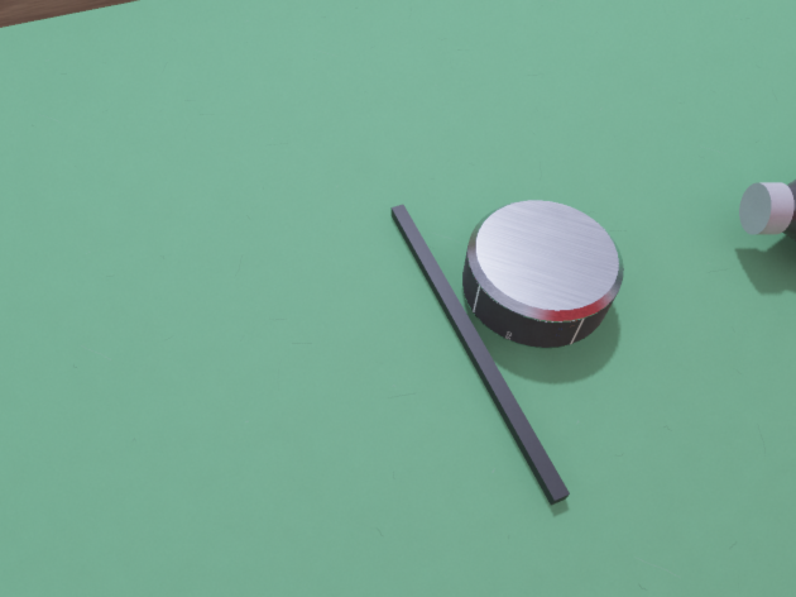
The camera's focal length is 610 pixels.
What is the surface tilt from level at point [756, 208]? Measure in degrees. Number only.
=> 90
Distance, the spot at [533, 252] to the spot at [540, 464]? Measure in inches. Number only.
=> 4.4
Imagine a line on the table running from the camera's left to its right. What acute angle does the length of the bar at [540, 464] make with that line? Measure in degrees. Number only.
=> 67
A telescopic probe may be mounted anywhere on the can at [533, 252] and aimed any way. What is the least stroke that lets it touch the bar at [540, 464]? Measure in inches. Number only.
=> 0.2
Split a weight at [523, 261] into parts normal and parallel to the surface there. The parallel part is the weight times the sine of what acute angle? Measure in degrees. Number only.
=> 0
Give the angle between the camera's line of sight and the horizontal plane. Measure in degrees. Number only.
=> 55
